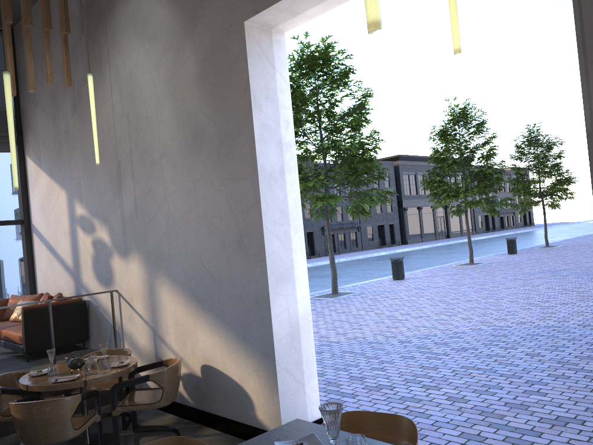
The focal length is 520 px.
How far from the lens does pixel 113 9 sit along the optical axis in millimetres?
6431

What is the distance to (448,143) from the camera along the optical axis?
20389 millimetres

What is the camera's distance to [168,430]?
17.7 feet

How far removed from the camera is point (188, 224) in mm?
5489

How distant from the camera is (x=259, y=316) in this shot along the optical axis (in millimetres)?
4725

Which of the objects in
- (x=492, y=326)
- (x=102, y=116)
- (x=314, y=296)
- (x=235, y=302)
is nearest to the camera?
(x=235, y=302)

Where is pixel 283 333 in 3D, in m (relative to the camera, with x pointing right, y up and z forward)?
(-0.12, -1.00, 4.69)

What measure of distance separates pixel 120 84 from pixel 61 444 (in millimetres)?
4089

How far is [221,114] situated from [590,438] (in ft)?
14.2

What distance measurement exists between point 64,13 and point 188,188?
3355 mm

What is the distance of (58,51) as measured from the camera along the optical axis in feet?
25.4

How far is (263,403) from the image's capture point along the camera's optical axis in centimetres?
475

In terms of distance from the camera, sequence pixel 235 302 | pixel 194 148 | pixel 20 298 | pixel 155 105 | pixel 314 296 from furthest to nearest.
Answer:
pixel 314 296
pixel 20 298
pixel 155 105
pixel 194 148
pixel 235 302

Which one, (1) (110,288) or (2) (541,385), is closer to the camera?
(2) (541,385)

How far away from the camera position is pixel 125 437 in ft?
17.5

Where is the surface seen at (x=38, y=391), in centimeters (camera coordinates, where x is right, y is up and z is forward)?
(-233, -152, 473)

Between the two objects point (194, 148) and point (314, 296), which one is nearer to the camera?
point (194, 148)

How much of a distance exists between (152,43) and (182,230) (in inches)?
83.2

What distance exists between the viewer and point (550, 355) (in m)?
7.03

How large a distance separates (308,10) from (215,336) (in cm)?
319

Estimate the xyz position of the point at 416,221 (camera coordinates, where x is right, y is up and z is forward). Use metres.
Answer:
(10.88, 0.05, 47.65)

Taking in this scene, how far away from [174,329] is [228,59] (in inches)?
116

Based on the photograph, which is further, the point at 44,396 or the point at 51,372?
the point at 44,396
